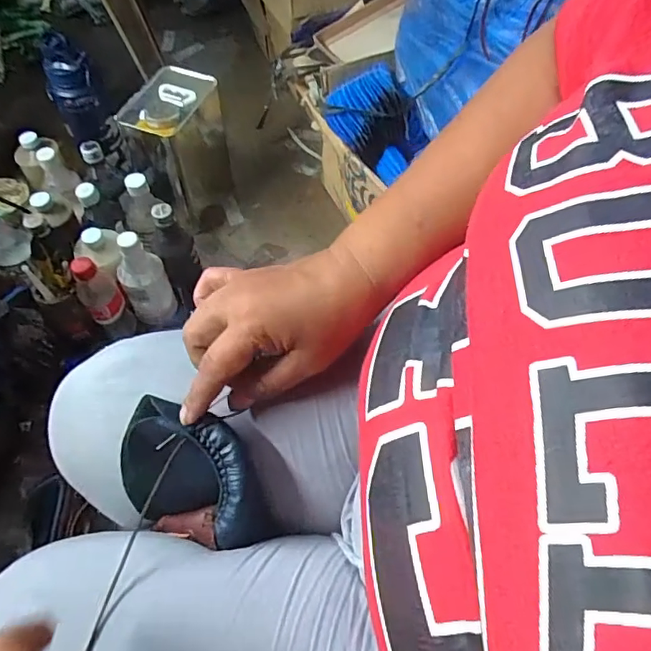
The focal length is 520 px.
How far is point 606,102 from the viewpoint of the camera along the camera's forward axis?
17.4cm

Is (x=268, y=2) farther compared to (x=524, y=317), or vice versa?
(x=268, y=2)

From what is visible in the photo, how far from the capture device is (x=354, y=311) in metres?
0.311

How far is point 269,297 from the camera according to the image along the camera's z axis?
0.983 ft

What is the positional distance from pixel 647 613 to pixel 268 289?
228 mm

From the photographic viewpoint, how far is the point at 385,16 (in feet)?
3.181

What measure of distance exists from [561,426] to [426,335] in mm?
99

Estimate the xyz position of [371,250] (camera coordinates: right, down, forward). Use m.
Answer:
(0.027, -0.045, 0.314)

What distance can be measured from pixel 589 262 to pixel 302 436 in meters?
0.224

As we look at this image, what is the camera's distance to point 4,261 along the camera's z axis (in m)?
0.786

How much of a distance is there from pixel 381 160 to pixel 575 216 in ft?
2.146

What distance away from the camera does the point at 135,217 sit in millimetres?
861

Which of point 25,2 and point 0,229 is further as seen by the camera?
point 25,2

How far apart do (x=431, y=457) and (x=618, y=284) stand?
9.9 cm

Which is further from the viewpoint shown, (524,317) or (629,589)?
(524,317)

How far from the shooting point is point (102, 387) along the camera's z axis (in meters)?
0.358

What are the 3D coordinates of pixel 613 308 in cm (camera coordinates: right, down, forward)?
(8.1, -0.5, 14.9)

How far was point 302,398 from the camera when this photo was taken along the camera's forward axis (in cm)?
34.4

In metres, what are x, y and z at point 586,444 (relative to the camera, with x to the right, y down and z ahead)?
(0.069, 0.032, 0.142)

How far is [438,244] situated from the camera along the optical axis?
1.017 feet

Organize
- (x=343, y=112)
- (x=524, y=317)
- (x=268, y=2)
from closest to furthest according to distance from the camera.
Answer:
1. (x=524, y=317)
2. (x=343, y=112)
3. (x=268, y=2)

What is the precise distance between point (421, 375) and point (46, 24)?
147.0 cm

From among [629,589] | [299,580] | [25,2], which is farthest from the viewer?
[25,2]
